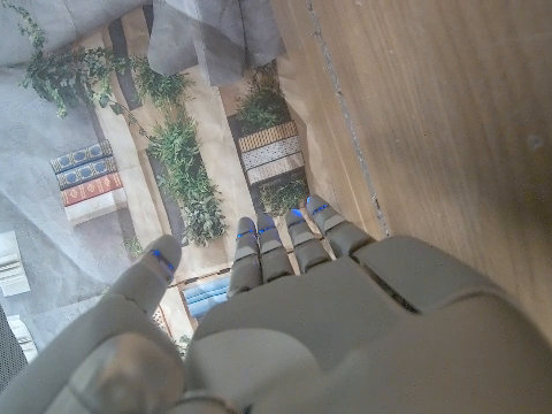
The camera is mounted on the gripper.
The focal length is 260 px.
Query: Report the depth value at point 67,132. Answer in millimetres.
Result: 534 mm
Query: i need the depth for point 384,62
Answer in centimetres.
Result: 15.7 cm
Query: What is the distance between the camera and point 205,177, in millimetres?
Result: 530 mm
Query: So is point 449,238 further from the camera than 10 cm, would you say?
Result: Yes
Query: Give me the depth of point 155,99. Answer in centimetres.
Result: 51.0 cm
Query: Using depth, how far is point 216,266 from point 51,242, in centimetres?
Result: 37.4 cm
